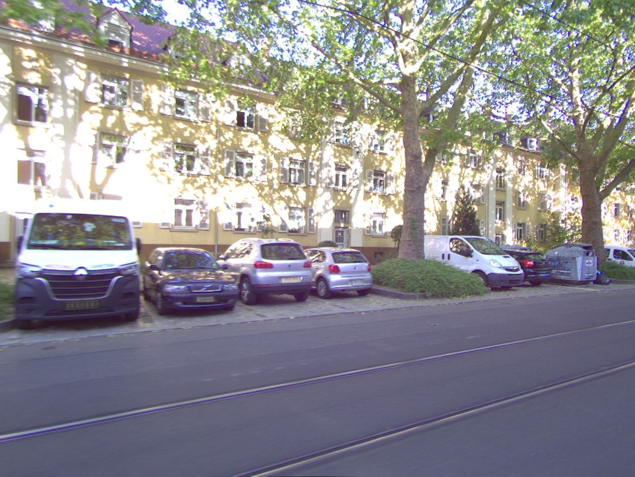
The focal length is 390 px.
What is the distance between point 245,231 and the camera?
23052 millimetres

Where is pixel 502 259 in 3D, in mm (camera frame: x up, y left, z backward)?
(-721, -6628, -14071)

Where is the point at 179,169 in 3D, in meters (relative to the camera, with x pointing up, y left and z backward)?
(3.56, 7.50, -21.13)

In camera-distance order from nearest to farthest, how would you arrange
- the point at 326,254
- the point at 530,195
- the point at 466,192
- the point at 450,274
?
the point at 326,254
the point at 450,274
the point at 466,192
the point at 530,195

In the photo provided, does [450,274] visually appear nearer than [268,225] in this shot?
Yes

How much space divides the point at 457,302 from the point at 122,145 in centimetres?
1791

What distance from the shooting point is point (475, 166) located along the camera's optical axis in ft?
111

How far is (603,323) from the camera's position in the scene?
7.96 meters

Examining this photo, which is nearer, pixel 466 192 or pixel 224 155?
pixel 224 155

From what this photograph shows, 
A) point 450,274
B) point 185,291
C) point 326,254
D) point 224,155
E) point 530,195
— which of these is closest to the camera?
point 185,291

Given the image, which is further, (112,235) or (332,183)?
(332,183)

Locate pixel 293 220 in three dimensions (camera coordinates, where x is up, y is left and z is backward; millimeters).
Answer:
(1086, 1555, -24924)

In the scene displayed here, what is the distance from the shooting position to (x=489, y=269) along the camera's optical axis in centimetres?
1378

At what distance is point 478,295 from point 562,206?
113ft

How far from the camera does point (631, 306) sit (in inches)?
395

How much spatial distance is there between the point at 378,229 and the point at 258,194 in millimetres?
10122

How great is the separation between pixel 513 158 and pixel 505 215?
5.35m

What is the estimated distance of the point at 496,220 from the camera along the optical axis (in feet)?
116

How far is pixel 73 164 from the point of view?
18629 mm

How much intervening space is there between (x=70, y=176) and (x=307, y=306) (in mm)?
15223

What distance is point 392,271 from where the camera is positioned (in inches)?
501

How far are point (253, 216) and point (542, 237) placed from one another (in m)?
30.7

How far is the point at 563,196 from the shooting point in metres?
39.9
